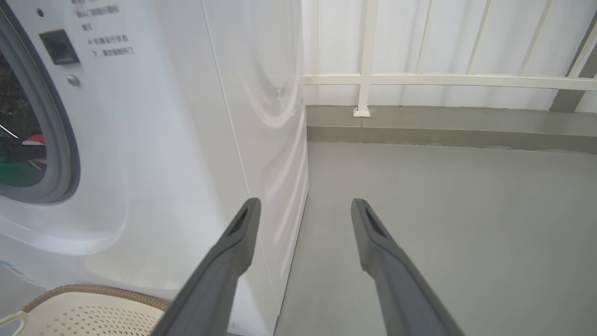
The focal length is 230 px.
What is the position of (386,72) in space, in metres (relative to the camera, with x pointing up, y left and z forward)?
(0.530, -0.411, 1.038)

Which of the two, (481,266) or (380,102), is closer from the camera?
(481,266)

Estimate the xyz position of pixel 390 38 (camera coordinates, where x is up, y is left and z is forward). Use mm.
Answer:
(641, -401, 964)

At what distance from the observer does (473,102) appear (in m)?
1.06

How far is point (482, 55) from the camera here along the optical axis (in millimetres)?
907

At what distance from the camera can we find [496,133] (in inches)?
34.41

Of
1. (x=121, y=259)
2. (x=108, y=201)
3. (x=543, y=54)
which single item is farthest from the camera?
(x=543, y=54)

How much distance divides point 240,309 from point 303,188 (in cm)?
38.1

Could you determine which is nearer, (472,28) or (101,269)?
(101,269)

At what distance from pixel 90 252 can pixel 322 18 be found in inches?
43.99

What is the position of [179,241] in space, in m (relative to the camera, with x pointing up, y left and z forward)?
(-0.056, 0.123, 0.237)

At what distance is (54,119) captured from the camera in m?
0.19

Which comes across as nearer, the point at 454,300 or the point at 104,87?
the point at 104,87

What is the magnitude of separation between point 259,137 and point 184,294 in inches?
8.98

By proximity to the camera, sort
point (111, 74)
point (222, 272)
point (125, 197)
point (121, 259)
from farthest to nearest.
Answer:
point (121, 259), point (125, 197), point (111, 74), point (222, 272)

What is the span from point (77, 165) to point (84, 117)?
0.07 metres

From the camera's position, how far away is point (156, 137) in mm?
159

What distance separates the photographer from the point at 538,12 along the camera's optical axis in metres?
0.78

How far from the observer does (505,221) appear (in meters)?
0.61

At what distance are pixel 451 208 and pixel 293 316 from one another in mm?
552

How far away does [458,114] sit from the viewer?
1024 mm

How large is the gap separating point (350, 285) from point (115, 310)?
44.4cm

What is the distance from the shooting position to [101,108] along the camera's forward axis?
0.17 meters
